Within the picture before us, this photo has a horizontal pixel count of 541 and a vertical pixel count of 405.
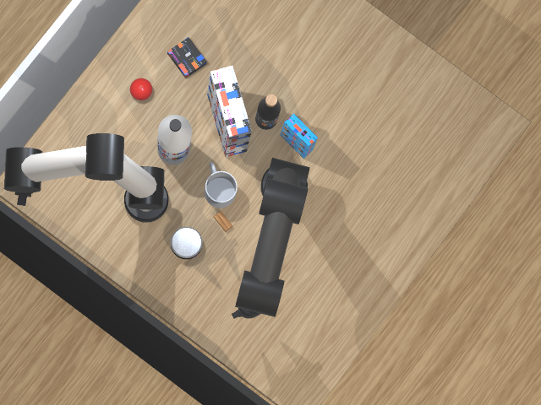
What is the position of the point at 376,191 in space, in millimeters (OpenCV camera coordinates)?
(288, -31, 5508)

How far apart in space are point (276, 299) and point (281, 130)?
615 mm

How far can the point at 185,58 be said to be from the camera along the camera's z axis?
18.084 feet

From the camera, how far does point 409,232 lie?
18.021ft

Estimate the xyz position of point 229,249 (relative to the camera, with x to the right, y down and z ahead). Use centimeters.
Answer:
(-11.0, 12.6, 545.4)

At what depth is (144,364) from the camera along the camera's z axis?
602.8 centimetres

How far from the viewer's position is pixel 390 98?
218.73 inches

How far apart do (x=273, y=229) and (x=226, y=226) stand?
0.44 m

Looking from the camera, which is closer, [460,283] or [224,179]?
[224,179]

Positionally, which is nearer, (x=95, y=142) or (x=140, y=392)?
(x=95, y=142)

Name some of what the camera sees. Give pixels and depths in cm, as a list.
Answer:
- can (186, 243): 541.5 cm
- mug (220, 188): 547.8 cm

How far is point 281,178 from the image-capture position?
519.2 centimetres

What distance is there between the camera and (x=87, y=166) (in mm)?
4862

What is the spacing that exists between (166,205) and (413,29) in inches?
48.35

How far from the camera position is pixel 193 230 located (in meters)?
5.42

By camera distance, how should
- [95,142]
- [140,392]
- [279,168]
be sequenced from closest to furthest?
[95,142] < [279,168] < [140,392]

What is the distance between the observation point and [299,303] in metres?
5.44

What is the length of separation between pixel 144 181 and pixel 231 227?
40.7 centimetres
